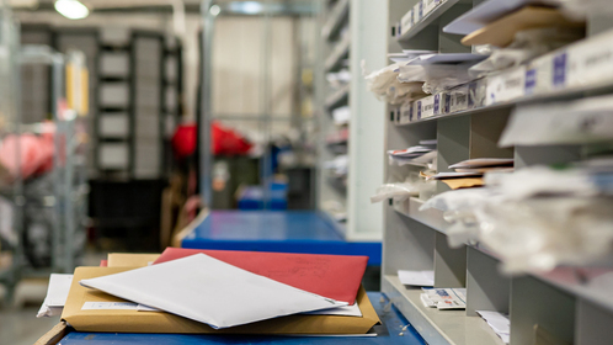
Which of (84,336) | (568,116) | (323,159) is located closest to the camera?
(568,116)

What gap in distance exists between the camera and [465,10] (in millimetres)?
1460

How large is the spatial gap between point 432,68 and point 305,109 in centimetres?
642

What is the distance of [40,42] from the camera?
7431 mm

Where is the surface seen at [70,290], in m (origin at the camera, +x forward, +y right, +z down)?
(1.25, -0.41, 0.21)

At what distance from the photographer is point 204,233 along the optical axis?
2456mm

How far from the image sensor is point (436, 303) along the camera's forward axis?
126 centimetres

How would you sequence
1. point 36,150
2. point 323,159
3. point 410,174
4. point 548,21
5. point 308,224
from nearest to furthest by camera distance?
1. point 548,21
2. point 410,174
3. point 308,224
4. point 323,159
5. point 36,150

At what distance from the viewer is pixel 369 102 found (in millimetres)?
2307

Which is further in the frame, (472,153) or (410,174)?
(410,174)

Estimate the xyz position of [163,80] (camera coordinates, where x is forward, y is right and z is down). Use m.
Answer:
(7.47, -1.50, -0.95)

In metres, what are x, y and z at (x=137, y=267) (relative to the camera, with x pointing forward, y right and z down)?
(1.38, -0.33, 0.18)

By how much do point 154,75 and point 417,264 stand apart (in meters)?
6.14

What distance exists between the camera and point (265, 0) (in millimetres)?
5066

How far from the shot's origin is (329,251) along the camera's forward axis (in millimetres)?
2141

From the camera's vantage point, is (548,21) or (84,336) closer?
(548,21)

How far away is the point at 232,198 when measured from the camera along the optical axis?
22.4 ft

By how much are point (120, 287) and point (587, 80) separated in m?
0.84

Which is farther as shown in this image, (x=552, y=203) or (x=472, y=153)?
(x=472, y=153)

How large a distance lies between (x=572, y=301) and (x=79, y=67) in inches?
222

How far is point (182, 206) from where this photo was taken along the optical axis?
7.70 m

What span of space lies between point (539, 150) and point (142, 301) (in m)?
0.66

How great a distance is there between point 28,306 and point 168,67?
3.20 meters
